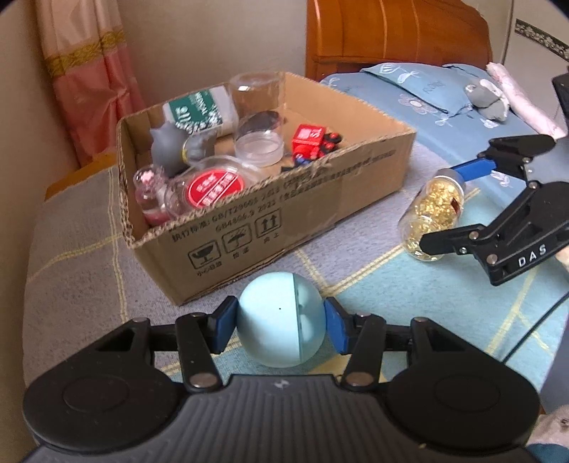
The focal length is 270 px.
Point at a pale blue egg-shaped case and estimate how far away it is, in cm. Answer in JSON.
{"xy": [281, 321], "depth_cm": 12.9}
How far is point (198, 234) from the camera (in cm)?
15.0
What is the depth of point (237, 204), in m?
0.152
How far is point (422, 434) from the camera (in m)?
0.038
